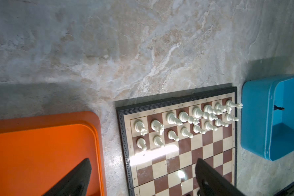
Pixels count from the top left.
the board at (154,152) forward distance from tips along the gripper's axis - 90 millimetres
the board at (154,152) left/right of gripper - right
